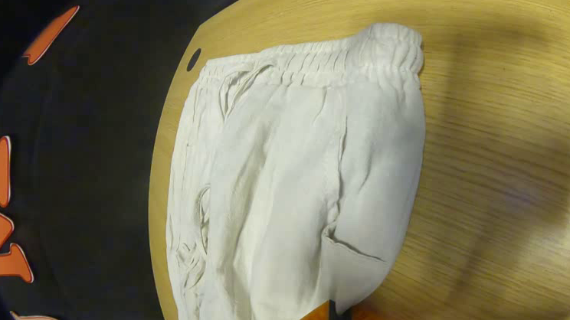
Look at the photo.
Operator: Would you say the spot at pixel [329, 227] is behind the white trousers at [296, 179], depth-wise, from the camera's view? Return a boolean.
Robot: false
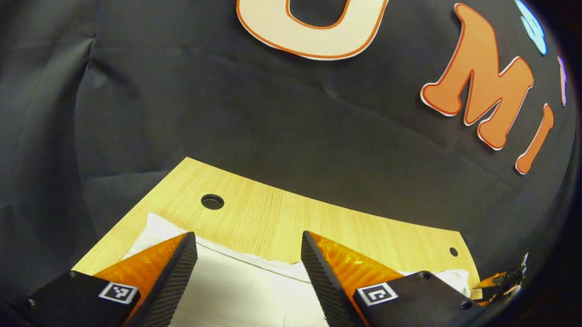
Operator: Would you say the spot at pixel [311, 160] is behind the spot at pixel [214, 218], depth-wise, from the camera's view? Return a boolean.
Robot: true
